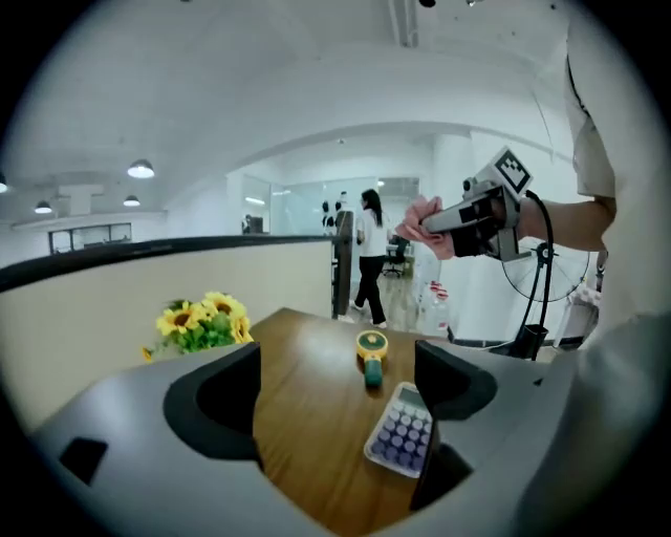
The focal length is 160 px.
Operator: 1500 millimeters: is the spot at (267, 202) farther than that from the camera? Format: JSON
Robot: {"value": true}
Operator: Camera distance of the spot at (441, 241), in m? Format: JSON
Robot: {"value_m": 0.214}
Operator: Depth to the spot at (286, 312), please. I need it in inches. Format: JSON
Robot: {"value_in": 23.0}
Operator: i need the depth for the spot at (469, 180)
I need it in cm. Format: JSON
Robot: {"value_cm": 19.9}
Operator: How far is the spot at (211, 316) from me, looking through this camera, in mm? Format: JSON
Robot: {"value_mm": 256}
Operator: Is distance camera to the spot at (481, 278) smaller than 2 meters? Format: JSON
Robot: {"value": true}
